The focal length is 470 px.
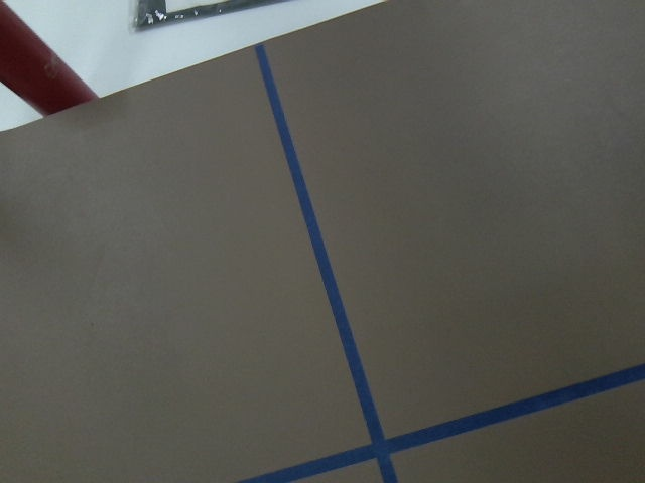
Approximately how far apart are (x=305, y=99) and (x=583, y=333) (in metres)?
0.306

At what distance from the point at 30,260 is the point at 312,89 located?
30.8cm

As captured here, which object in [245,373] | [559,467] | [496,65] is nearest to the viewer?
[559,467]

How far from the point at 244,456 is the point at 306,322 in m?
0.110

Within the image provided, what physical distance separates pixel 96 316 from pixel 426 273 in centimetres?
28.3

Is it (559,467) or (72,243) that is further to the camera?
(72,243)

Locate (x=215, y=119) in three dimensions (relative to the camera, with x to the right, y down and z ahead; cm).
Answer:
(-10.4, -12.0, 45.1)

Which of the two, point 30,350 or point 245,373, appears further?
point 30,350

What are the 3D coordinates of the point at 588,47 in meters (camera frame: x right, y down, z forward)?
(0.237, -0.176, 0.418)

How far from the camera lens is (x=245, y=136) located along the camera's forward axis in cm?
44.0

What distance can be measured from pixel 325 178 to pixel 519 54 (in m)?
0.210

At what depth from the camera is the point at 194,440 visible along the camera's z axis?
36.1cm

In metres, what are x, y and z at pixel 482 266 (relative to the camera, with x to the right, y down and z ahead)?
(0.126, 0.017, 0.370)

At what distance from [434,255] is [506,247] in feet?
0.183

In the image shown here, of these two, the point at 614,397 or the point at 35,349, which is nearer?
the point at 614,397

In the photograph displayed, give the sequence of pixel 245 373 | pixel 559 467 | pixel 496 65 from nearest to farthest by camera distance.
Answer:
pixel 559 467 < pixel 245 373 < pixel 496 65

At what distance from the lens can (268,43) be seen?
46.8 cm

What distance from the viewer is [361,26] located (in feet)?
1.509

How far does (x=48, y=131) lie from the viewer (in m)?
0.476

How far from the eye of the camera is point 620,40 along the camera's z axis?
416 mm

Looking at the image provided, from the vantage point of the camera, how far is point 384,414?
13.64 inches

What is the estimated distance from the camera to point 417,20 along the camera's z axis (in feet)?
1.485

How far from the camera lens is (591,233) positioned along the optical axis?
365 mm
